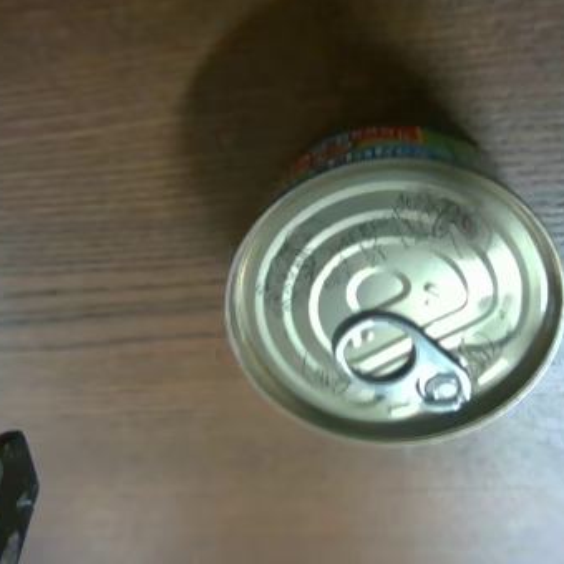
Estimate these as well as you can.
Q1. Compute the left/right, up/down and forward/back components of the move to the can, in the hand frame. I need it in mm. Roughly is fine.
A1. right: 18 mm / up: 14 mm / forward: 35 mm

